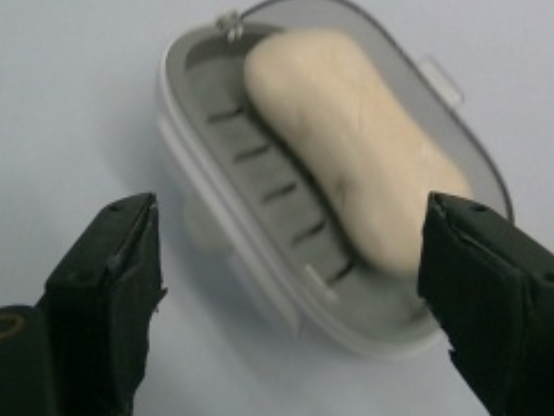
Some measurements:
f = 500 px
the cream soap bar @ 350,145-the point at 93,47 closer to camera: the cream soap bar @ 350,145
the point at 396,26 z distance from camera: 24.4 cm
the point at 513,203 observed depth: 22.5 cm
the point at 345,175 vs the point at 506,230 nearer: the point at 506,230
